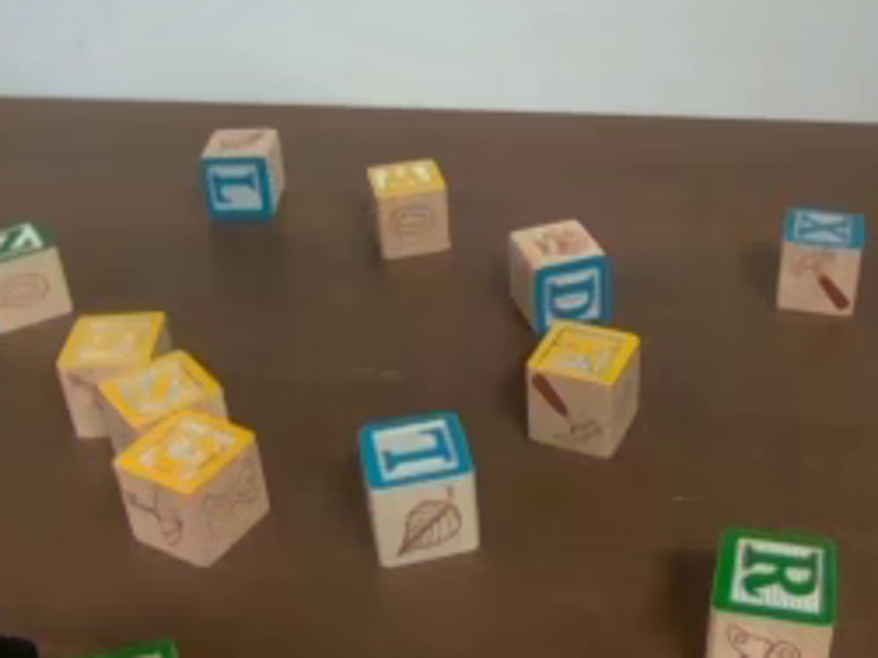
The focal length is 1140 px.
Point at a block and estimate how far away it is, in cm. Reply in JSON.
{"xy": [767, 652], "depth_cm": 28.5}
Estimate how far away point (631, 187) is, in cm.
55.3
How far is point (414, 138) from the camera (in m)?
0.605
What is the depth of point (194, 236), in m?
0.514
